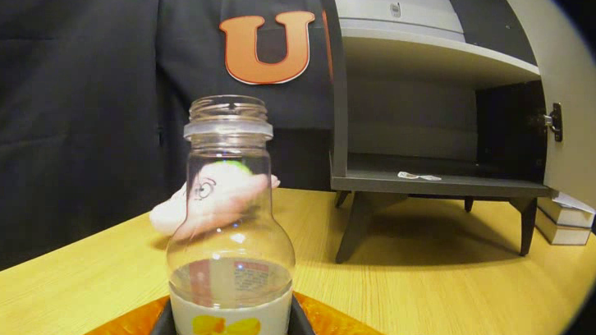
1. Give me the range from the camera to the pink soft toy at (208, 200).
0.104 metres.
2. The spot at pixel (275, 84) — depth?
0.713 metres.
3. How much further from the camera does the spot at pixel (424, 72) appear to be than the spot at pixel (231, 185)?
0.285 metres.
